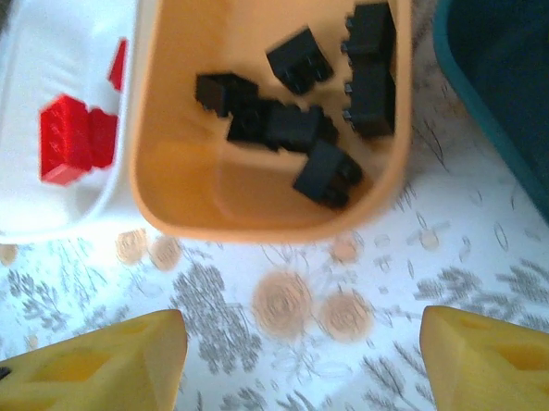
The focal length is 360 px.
**Question:** Up or down, and how much, to bring the fingers in line with the white plastic tray @ (56, 22) in the wrist camera picture?
**Answer:** Roughly 7.1 cm up.

**Question:** In order to align with the orange plastic tray @ (186, 190), should the arm translate left or right?
**Answer:** Left!

**Question:** How far away is the dark teal plastic tray @ (500, 78) from the hand's fingertips?
**Answer:** 17.6 cm from the fingertips.

**Question:** How far must I translate sideways so my jaws align with the white plastic tray @ (56, 22)?
**Answer:** Best guess: 23.5 cm left.

